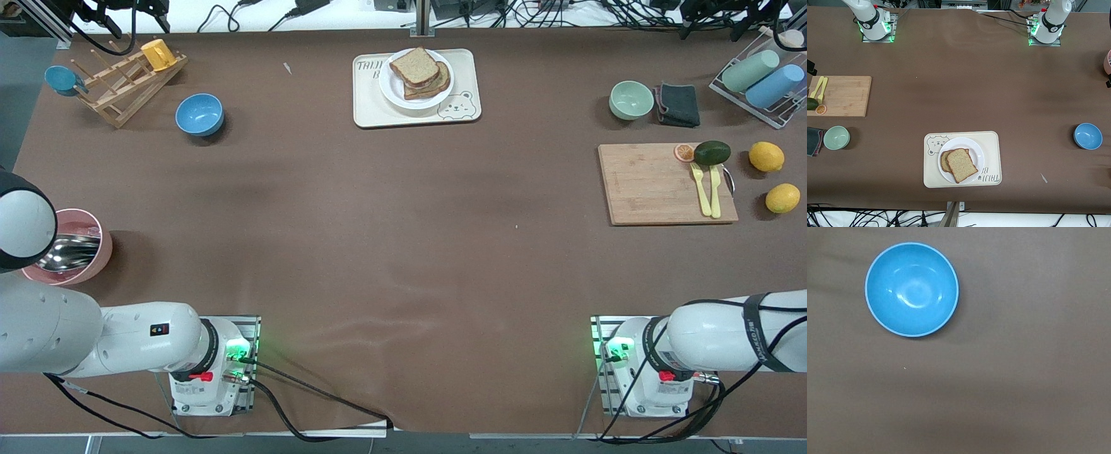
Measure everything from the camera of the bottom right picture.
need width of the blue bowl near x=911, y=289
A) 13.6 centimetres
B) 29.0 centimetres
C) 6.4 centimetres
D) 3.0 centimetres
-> A
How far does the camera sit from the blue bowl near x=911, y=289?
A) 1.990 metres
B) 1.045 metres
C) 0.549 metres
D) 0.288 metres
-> C
